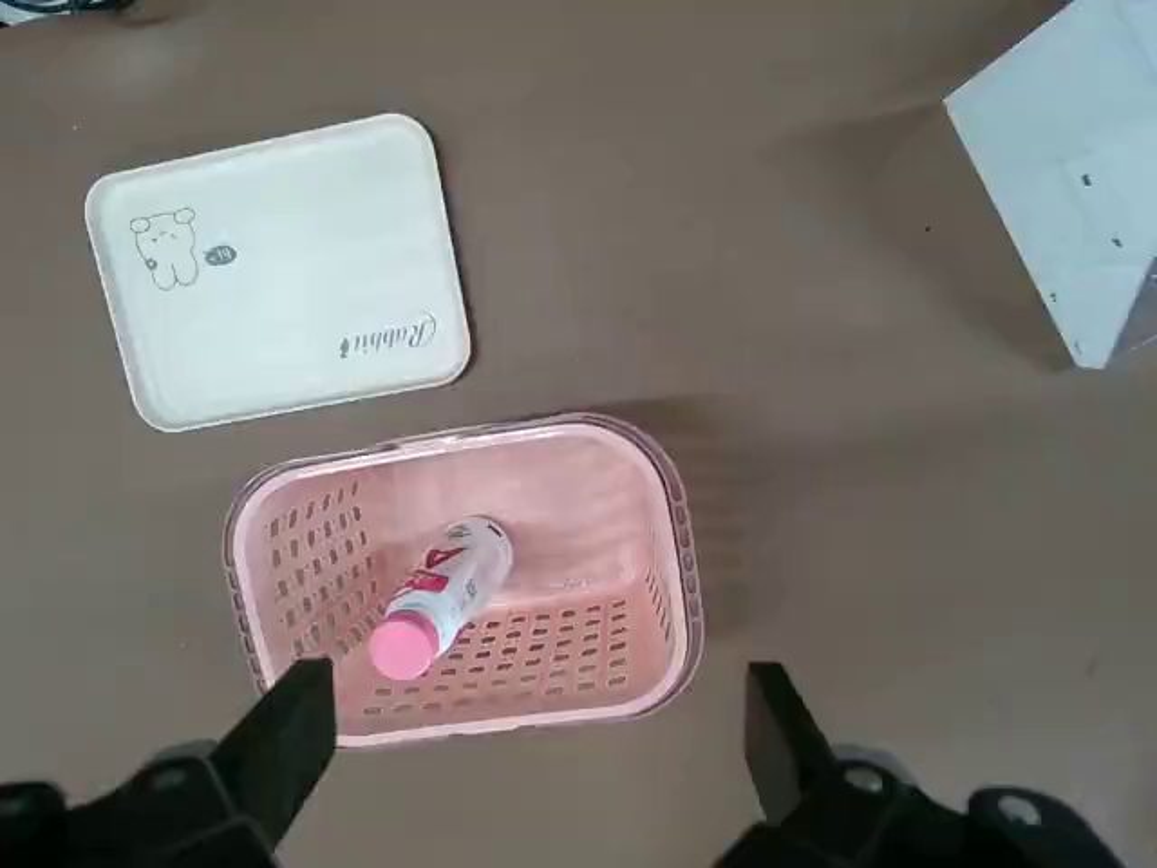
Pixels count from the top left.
Judging from the image, the perforated plastic pink basket at (561,646) is about 0.298 m long.
In reality, the perforated plastic pink basket at (561,646) is 0.200 m wide.
